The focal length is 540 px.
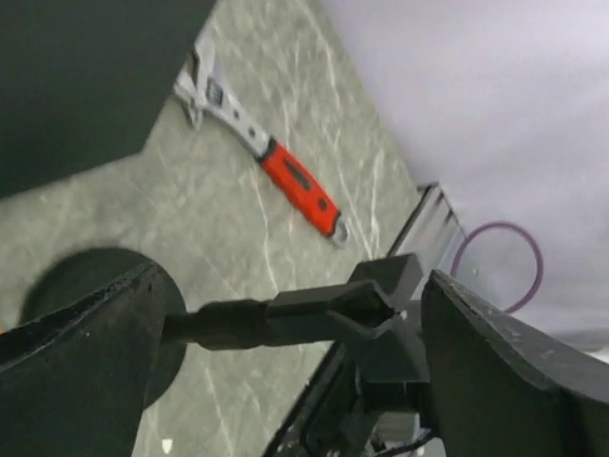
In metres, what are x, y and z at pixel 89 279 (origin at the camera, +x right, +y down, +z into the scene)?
(-0.132, 0.031, 0.338)

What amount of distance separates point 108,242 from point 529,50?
18.13 inches

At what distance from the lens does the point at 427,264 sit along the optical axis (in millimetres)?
658

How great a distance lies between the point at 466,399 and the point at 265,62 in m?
0.449

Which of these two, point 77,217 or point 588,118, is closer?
point 77,217

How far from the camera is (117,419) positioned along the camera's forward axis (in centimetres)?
11.4

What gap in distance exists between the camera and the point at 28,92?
0.232 m

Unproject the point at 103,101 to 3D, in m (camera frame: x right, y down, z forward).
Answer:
(-0.102, -0.065, 0.276)

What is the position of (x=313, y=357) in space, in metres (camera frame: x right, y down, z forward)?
(0.008, 0.115, 0.491)

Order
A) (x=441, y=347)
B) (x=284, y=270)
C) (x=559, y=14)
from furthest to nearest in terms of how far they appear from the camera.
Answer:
1. (x=559, y=14)
2. (x=284, y=270)
3. (x=441, y=347)

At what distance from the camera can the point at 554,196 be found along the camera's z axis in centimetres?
64.5

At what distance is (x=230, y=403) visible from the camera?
1.365ft

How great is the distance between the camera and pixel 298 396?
0.475 meters

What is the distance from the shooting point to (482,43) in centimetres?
57.7

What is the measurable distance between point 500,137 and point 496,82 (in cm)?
6.9

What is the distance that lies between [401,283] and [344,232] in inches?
13.02

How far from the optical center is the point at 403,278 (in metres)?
0.215

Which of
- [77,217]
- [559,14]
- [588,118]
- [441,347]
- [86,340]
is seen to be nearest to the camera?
[86,340]

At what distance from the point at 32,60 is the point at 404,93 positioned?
50.6 cm

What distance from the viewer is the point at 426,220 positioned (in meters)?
0.673

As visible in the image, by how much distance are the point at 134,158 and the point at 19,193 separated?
0.103 metres

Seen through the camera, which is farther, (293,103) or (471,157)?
(471,157)

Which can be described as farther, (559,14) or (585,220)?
(585,220)
